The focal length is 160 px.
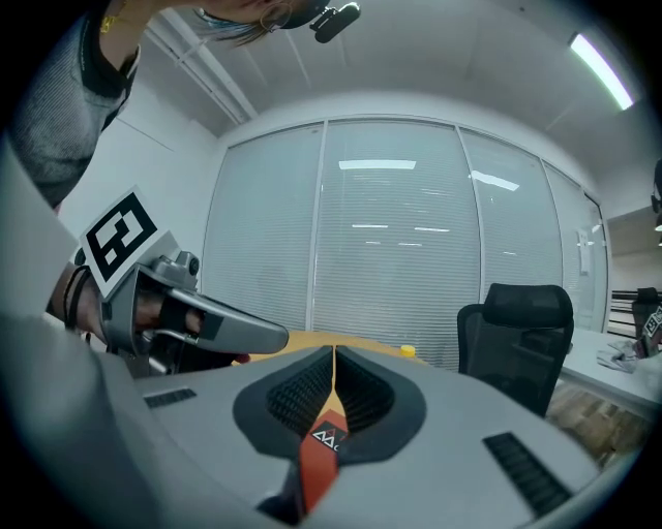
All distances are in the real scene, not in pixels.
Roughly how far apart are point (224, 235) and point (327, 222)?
91.3 cm

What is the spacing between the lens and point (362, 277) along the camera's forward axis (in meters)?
0.95

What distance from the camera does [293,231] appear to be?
3.464 ft

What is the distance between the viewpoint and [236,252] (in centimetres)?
113.5

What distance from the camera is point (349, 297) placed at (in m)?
0.96

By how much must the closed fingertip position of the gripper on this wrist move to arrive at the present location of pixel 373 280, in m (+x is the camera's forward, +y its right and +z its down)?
(0.826, 0.250, 0.051)

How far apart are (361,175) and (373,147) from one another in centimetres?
27.6

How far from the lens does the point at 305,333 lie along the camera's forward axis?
891mm

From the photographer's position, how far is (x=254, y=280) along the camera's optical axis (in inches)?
42.75

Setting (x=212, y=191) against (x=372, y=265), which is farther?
(x=212, y=191)

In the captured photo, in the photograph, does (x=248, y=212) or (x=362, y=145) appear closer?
(x=362, y=145)

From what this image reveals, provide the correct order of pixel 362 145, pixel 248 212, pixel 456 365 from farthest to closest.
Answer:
pixel 248 212 → pixel 362 145 → pixel 456 365

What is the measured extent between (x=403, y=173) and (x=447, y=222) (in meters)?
0.45

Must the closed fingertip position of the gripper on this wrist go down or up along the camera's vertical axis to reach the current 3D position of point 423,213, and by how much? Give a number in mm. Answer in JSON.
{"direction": "up", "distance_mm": 376}

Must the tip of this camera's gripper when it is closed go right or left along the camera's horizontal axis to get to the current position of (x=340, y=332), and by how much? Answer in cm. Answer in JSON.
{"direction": "right", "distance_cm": 4.9}

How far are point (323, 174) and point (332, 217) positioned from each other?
13.94 inches

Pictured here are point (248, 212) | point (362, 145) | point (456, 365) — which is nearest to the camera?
point (456, 365)

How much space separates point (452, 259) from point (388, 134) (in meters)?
1.04

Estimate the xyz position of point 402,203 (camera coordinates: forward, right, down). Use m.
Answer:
(0.923, 0.445, -0.393)

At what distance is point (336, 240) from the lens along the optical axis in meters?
1.00

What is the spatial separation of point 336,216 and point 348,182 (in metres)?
0.26

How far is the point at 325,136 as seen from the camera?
106.1cm

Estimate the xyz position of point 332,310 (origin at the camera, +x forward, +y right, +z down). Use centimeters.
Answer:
(96.9, -1.1, 30.1)

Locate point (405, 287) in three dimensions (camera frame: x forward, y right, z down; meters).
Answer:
(0.888, 0.435, 0.147)

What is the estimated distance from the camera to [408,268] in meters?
0.89

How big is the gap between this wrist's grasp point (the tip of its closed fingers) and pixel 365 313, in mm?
880

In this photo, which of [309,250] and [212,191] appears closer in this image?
[309,250]
